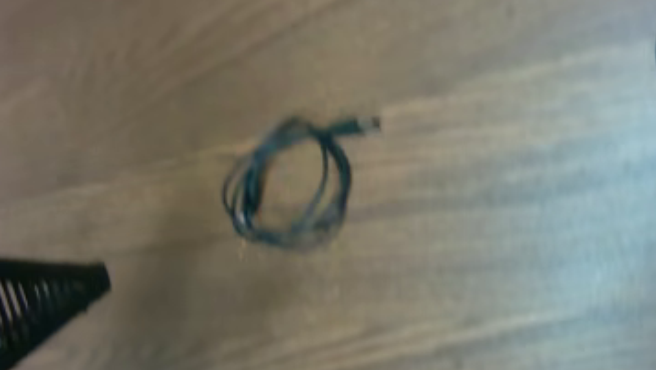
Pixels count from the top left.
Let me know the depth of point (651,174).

0.342 m

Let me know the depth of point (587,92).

0.367 m

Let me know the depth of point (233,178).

0.523 m

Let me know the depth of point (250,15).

0.523 m

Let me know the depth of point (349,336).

0.452 m

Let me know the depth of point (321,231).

0.472 m

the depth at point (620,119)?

0.354 m

